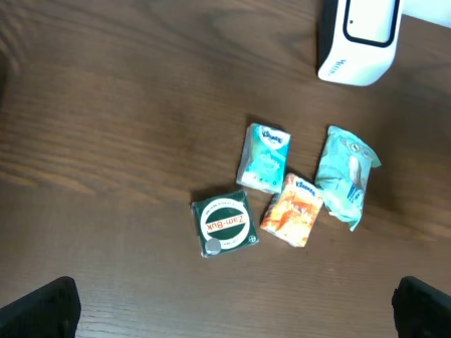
Hey, how wide's the snack bag at [296, 205]? A rough figure will do.
Answer: 2 inches.
Compute the depth of the snack bag at [296, 205] in camera coordinates. A rough figure will do.
Answer: 15 inches.
Is the pale green packet at [348, 159] more than 1.5 inches wide, edge to edge? (Y/N)
Answer: Y.
The snack bag at [296, 205] from the pale green packet at [348, 159], distance? A rough figure will do.
Answer: 4 inches.
